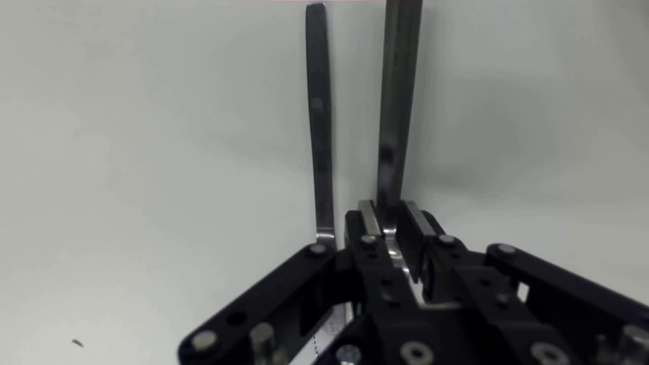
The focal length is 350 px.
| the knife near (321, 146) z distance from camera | 17 centimeters |
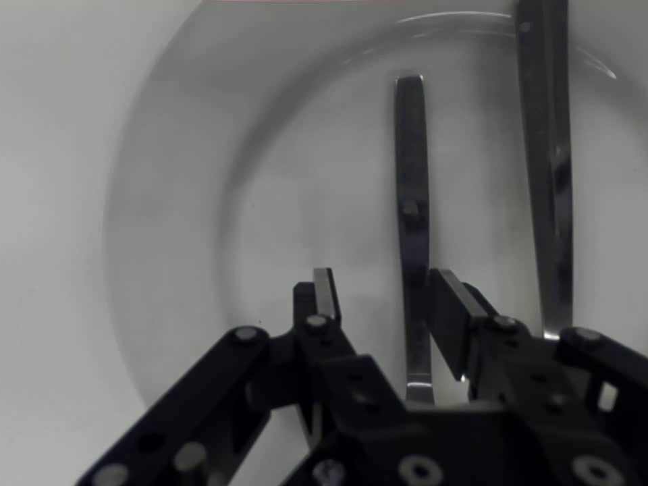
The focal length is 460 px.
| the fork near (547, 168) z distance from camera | 17 centimeters |
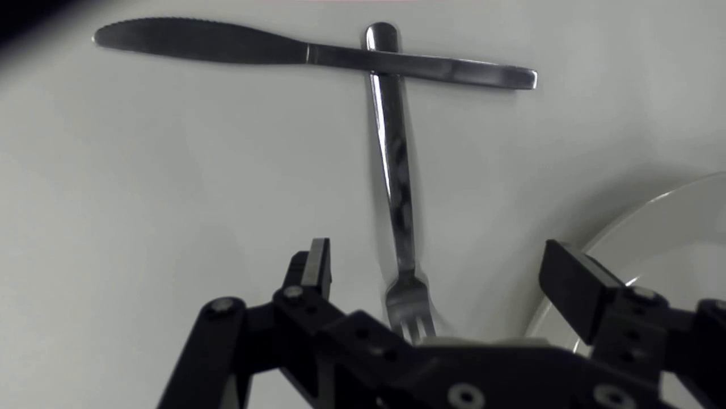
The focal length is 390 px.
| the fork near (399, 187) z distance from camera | 20 centimeters |
